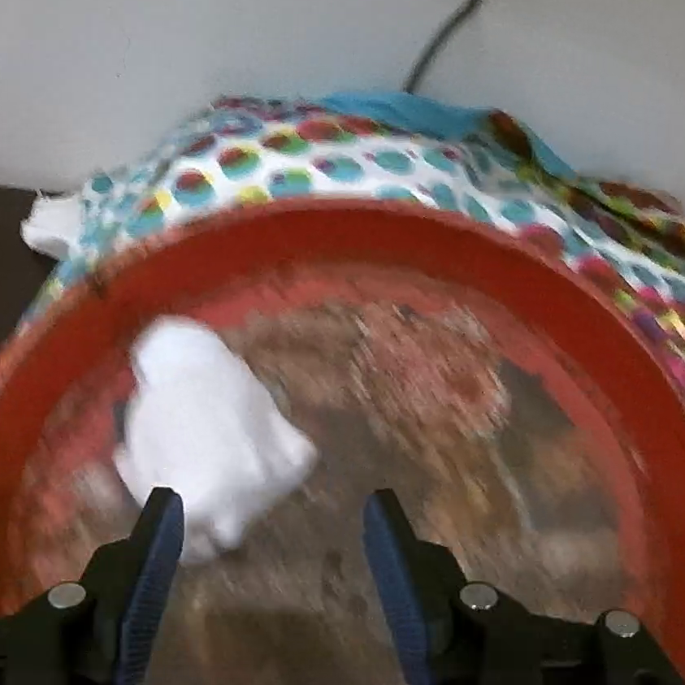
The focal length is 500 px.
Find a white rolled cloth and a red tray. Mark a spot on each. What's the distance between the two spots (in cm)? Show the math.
White rolled cloth: pixel (210, 436), depth ≈ 16.7 cm
Red tray: pixel (679, 457), depth ≈ 18.3 cm
Difference across the image ≈ 22.3 cm
Depth difference = 18.3 - 16.7 = 1.6 cm
Distance = sqrt(difference across the image^2 + depth difference^2) = sqrt(22.3^2 + 1.6^2) = 22.4 cm
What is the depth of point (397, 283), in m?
0.26
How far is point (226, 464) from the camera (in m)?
0.16
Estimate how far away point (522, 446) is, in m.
0.21
